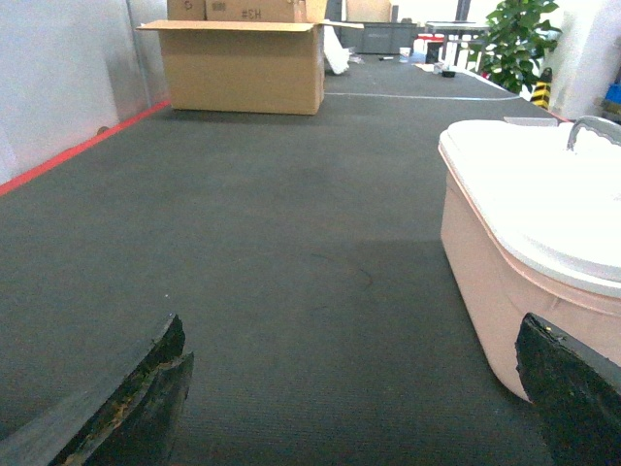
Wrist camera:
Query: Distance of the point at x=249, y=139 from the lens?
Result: 97.5 centimeters.
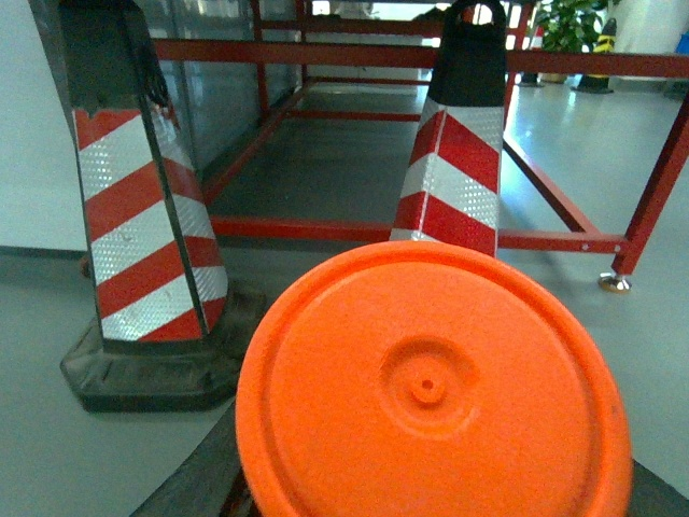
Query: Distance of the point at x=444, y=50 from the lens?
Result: 66.4 centimeters.
